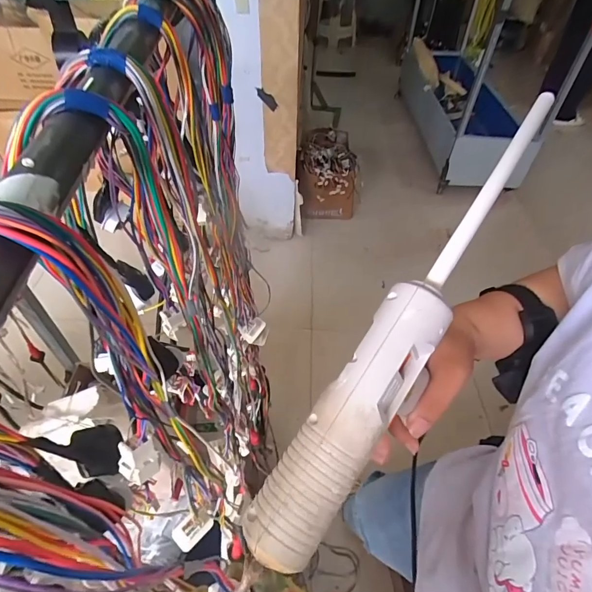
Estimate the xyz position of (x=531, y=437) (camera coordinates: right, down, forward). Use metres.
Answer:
(0.163, 0.097, 0.267)

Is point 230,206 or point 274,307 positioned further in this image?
point 274,307

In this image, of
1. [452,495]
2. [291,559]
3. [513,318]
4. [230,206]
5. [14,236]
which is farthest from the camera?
[230,206]

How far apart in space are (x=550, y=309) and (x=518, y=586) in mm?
226

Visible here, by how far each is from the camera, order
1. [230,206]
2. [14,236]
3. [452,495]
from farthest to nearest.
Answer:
[230,206] > [452,495] > [14,236]

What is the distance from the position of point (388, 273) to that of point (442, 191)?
2.174ft

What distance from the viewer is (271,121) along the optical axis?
148.9 cm

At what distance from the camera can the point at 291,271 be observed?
6.503 ft

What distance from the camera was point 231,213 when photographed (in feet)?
1.871

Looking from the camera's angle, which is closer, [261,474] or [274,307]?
[261,474]

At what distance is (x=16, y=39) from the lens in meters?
1.787

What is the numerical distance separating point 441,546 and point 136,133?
0.463 m

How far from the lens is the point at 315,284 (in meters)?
2.047

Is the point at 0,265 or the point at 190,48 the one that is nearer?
the point at 0,265

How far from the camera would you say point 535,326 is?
35.2cm

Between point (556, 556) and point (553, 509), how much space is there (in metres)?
0.024

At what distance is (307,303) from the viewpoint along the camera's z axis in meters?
2.025

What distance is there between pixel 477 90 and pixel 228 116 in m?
2.100

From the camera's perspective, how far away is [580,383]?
0.237m

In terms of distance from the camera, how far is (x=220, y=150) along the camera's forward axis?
19.47 inches

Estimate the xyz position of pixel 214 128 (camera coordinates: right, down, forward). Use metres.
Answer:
(-0.099, -0.205, 0.471)

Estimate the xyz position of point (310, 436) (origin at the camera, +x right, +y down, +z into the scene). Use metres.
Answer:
(0.008, 0.076, 0.208)

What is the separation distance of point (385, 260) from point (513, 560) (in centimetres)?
191.4
